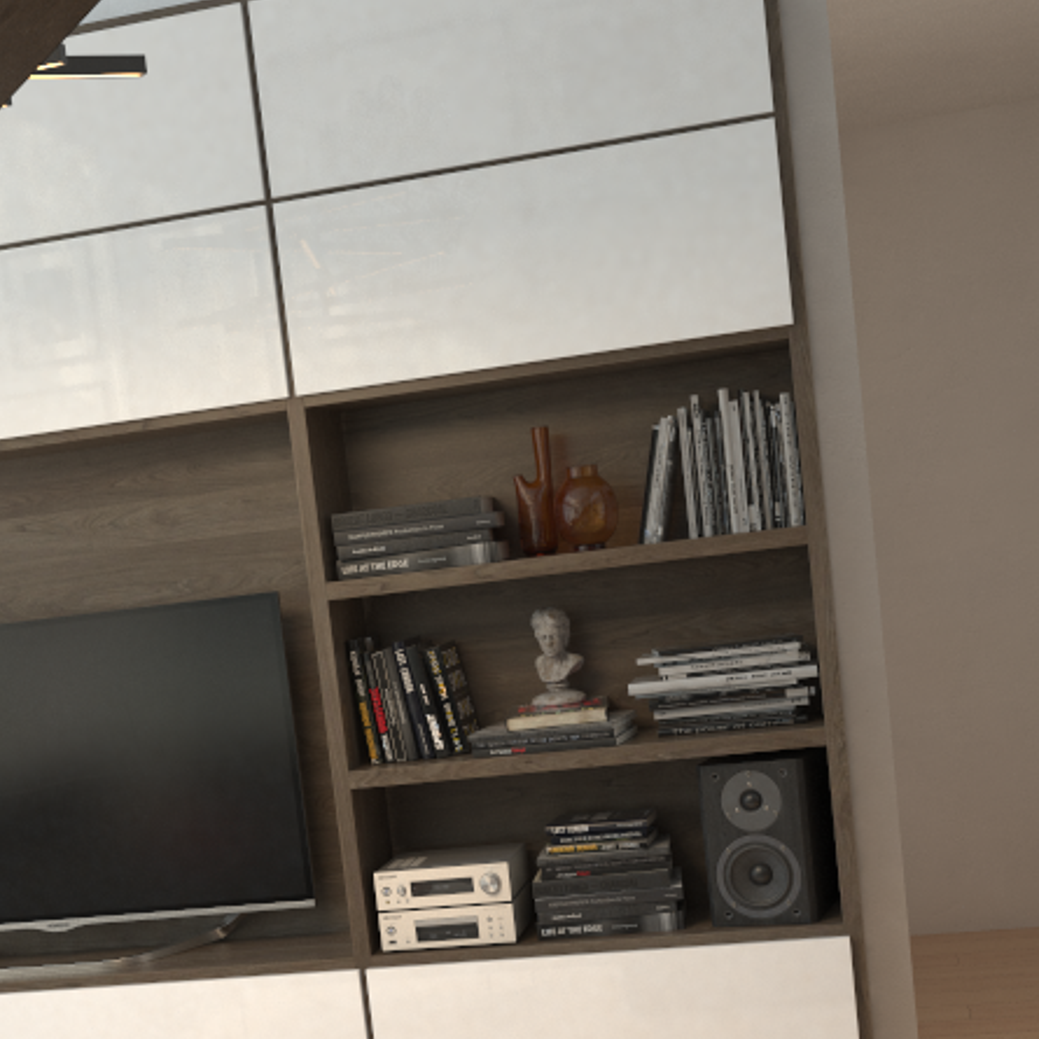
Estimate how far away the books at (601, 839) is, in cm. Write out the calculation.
Endpoints: (548, 846), (655, 836)
Real span: about 22.6 cm
Span in pixels = sqrt((655 - 548)^2 + (846 - 836)^2) = 107 px
Focal length: about 2070 px
Distance from the camera = focal length * real span / span in pixels = 2070 * 22.6 / 107 = 437.2 cm
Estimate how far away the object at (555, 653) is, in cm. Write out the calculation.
Endpoints: (555, 608), (557, 708)
Real span: about 21.3 cm
Span in pixels = sqrt((557 - 555)^2 + (708 - 608)^2) = 100 px
Distance from the camera = focal length * real span / span in pixels = 2070 * 21.3 / 100 = 440.9 cm
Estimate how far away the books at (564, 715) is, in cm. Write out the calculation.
Endpoints: (508, 718), (609, 709)
Real span: about 21.3 cm
Span in pixels = sqrt((609 - 508)^2 + (718 - 709)^2) = 101 px
Distance from the camera = focal length * real span / span in pixels = 2070 * 21.3 / 101 = 436.5 cm
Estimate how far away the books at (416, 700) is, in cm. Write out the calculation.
Endpoints: (403, 641), (432, 757)
Real span: about 25.7 cm
Span in pixels = sqrt((432 - 403)^2 + (757 - 641)^2) = 120 px
Distance from the camera = focal length * real span / span in pixels = 2070 * 25.7 / 120 = 443.3 cm
